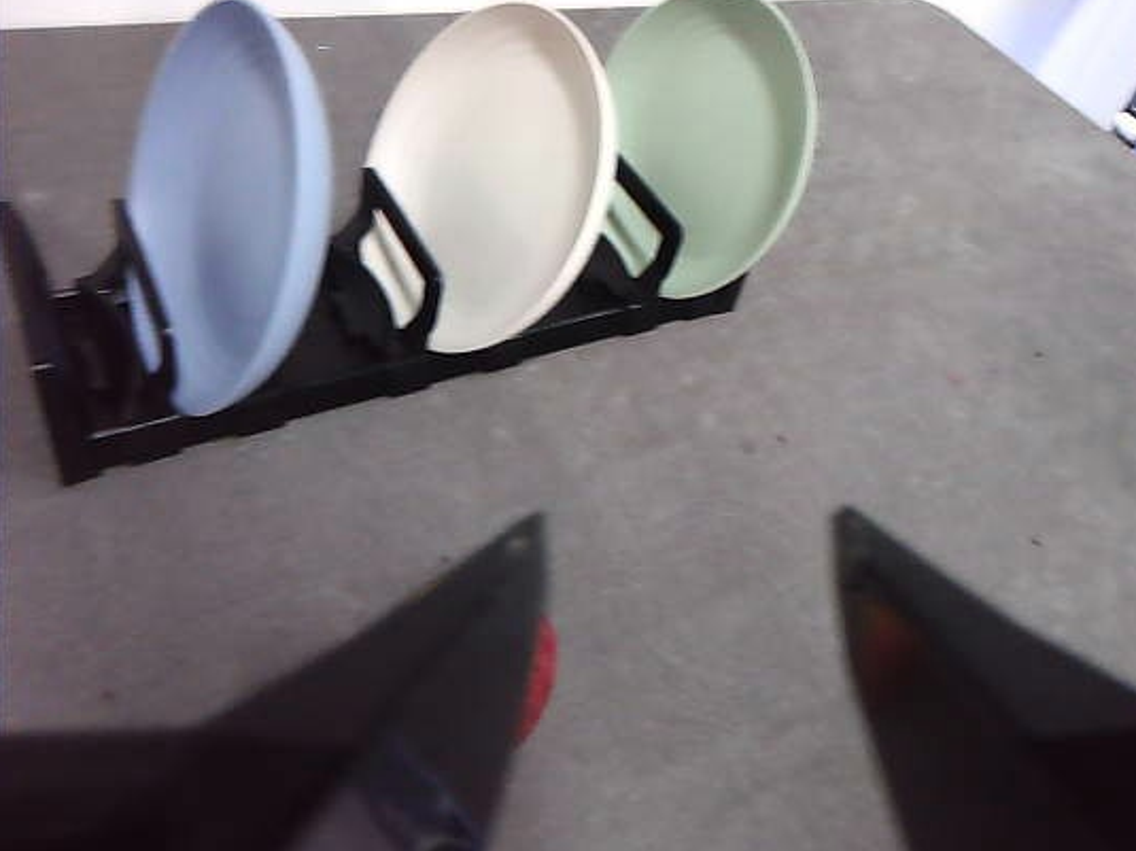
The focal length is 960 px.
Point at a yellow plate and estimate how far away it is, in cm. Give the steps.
Location: (495, 164)
Edges: (480, 349), (498, 5)
Span in the image = √((498 − 480)² + (349 − 5)²) = 344 px
True span ≈ 20.3 cm
Depth = focal length × true span / span in the image = 960 × 20.3 / 344 = 56.7 cm
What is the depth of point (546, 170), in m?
0.548
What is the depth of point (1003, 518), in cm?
59.5
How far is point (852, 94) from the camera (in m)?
0.960
